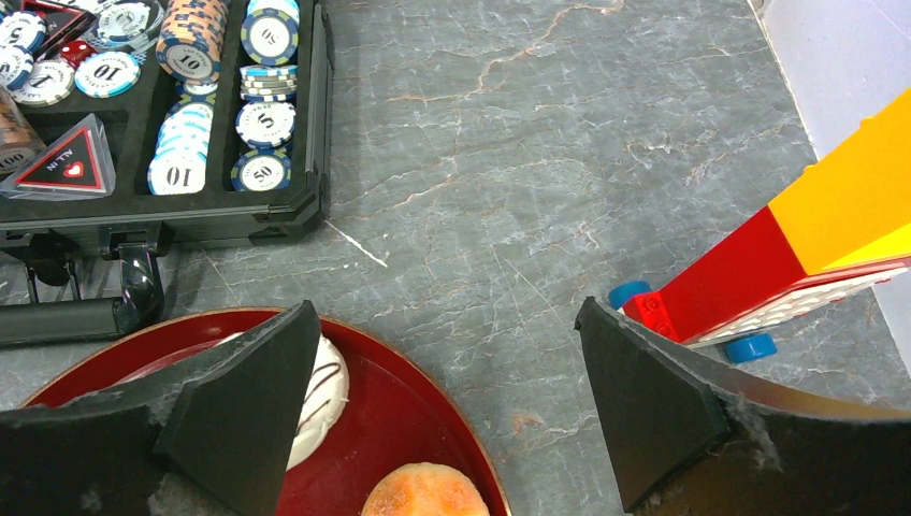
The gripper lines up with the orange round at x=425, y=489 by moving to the left.
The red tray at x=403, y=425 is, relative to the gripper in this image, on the left.
